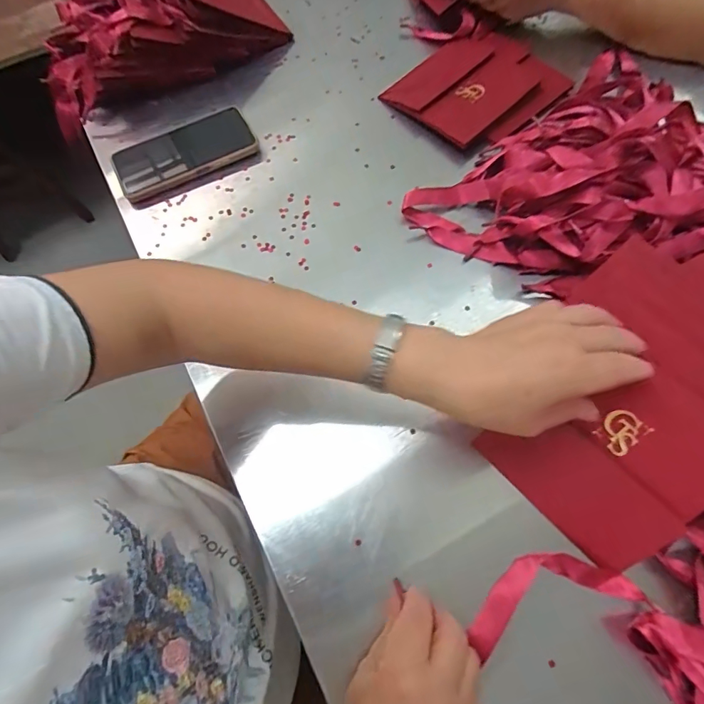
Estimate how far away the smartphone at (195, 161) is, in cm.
51.7
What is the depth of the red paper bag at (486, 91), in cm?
53.8
